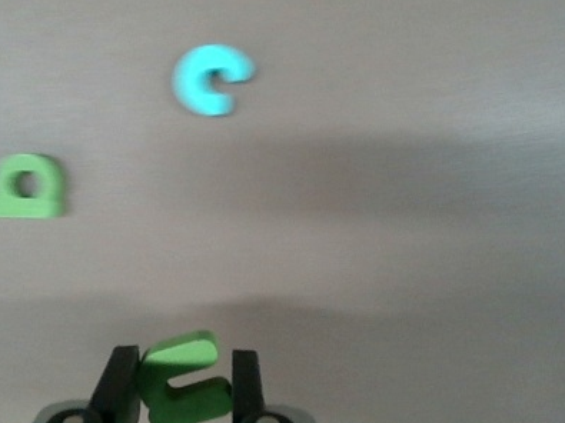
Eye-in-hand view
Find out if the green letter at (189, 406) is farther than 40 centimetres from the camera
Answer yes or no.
no
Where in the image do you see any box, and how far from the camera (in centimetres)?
This photo doesn't show any box.
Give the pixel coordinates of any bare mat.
I don't see the bare mat anywhere in the frame.
